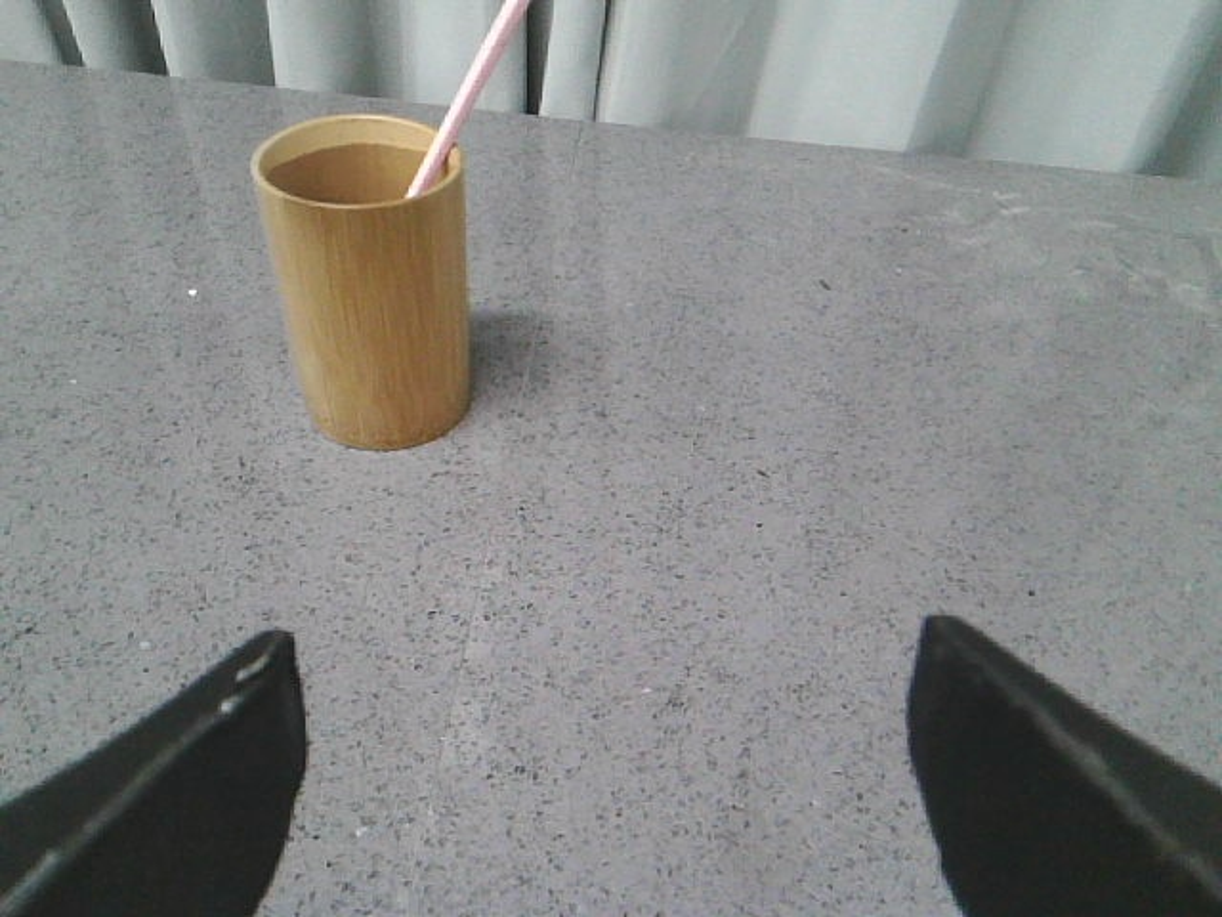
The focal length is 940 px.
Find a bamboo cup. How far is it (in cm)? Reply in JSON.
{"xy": [371, 262], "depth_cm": 36.6}
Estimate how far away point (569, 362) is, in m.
0.499
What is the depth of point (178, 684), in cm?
34.6
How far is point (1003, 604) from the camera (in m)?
0.399
